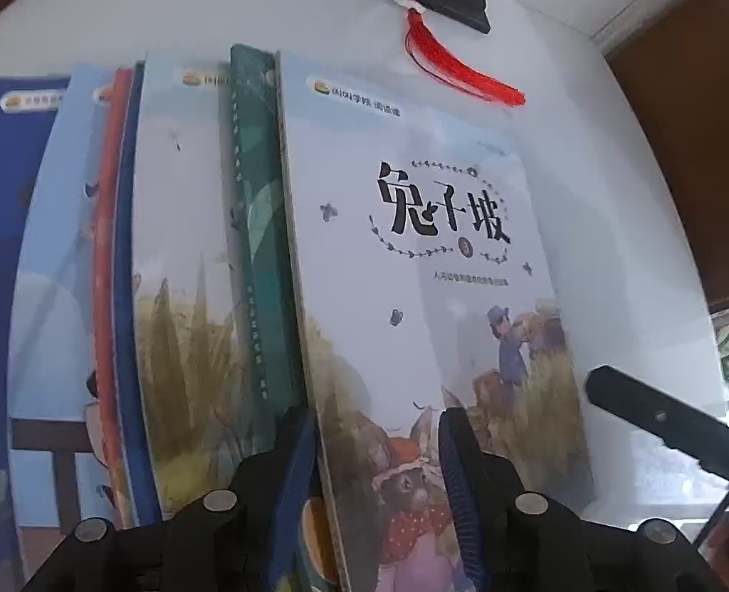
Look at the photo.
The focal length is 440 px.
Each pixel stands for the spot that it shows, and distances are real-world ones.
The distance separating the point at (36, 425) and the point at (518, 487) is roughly 14 centimetres.
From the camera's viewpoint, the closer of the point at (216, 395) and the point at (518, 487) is the point at (518, 487).
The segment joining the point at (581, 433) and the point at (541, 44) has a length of 38 centimetres.
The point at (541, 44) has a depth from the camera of 37 centimetres.
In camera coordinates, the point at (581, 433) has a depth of 21 centimetres.
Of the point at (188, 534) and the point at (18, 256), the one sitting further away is the point at (18, 256).
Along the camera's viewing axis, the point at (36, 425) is 11 centimetres out.
